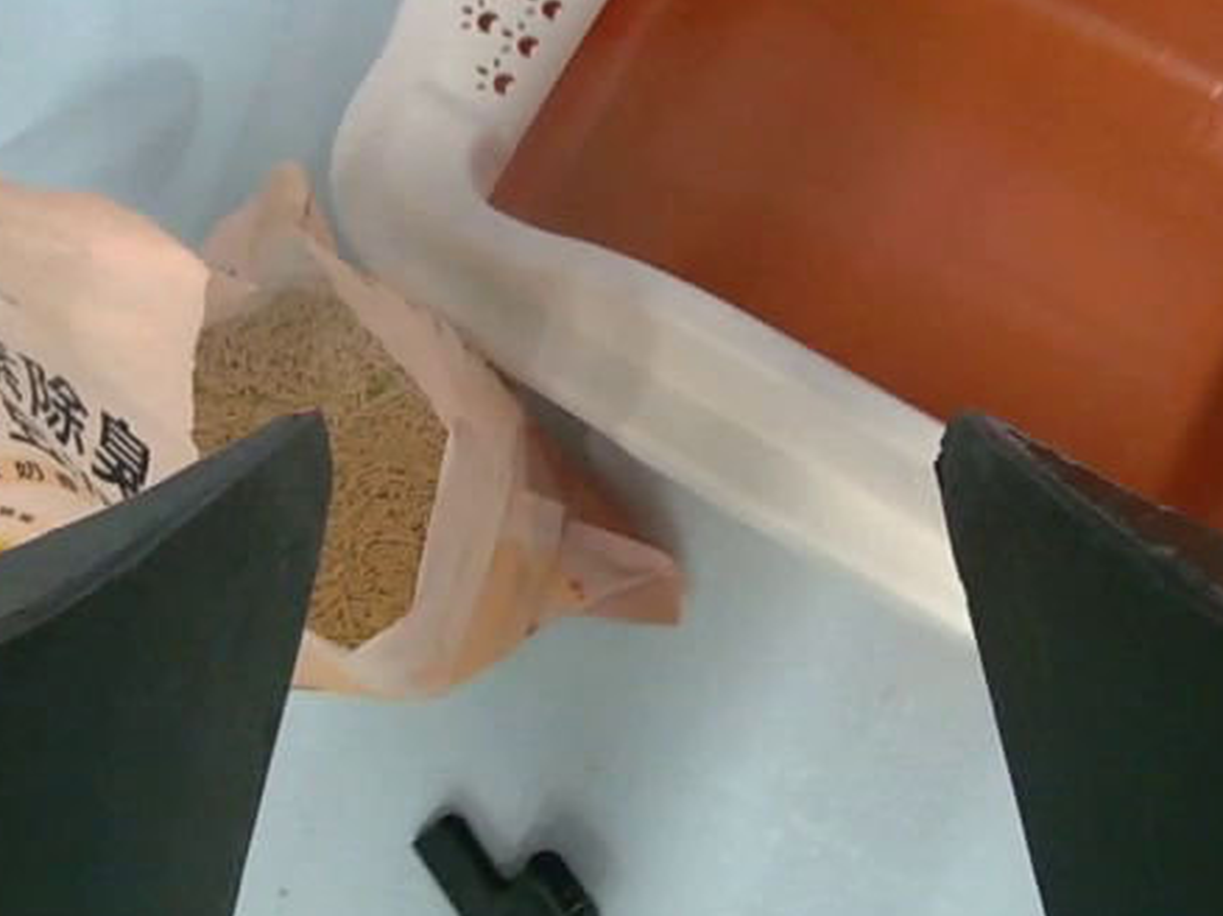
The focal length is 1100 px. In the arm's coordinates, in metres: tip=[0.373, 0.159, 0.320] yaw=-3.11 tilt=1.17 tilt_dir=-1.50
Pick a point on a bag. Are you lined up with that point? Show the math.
Bag: pixel (54, 311)
Where the gripper would land if it went straight down: (694, 542)
Error right in the image ≈ -0.122 m
Error up in the image ≈ 0.034 m
Image right, in the arm's axes = (cos(yaw), sin(yaw)) = (cos(-3.11), sin(-3.11)) = (-1.000, -0.032)
Image up, in the arm's axes = (-sin(yaw), cos(yaw)) = (0.032, -1.000)
Move = error right × image right + error up × image up = -0.122 × (-1.000, -0.032) + 0.034 × (0.032, -1.000) = (0.123, -0.030) m
New position = tip + move = (0.373, 0.159) + (0.123, -0.030) = (0.496, 0.129) m
Length of the move = √(0.123² + (-0.030)²) = 0.127 m
Lined up (within 0.02 m)? 0.127 ≥ 0.02, so no
